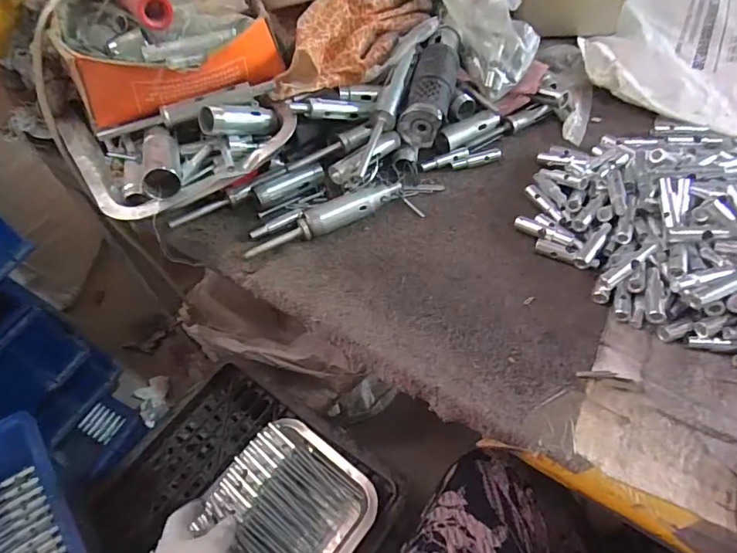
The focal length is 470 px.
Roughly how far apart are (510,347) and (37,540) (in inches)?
21.69

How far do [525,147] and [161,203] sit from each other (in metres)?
0.352

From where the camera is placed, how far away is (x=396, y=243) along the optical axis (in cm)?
41.6

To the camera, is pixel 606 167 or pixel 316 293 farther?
pixel 606 167

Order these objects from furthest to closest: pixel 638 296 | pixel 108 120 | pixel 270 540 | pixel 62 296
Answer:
pixel 62 296
pixel 270 540
pixel 108 120
pixel 638 296

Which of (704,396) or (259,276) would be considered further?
(259,276)

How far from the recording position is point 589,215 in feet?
1.287

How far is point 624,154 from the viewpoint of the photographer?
0.441 meters

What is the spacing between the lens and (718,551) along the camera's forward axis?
26.4 cm

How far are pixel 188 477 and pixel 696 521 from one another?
586 millimetres

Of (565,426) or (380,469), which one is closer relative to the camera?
(565,426)

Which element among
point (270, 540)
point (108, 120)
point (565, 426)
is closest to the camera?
point (565, 426)

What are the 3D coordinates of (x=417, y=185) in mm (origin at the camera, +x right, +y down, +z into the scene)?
(47, -88, 457)

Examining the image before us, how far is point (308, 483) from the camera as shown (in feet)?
1.914

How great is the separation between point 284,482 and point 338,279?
0.314 meters

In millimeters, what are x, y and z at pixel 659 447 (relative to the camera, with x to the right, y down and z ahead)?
(182, 107, 297)

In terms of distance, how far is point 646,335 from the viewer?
344 mm

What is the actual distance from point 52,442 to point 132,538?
11.76 inches

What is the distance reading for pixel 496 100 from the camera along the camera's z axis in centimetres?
49.0

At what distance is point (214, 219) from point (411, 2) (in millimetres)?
308

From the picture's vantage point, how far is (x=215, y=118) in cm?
39.4

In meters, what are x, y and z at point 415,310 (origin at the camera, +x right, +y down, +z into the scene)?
(0.037, 0.027, 0.372)

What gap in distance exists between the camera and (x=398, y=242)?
417 millimetres
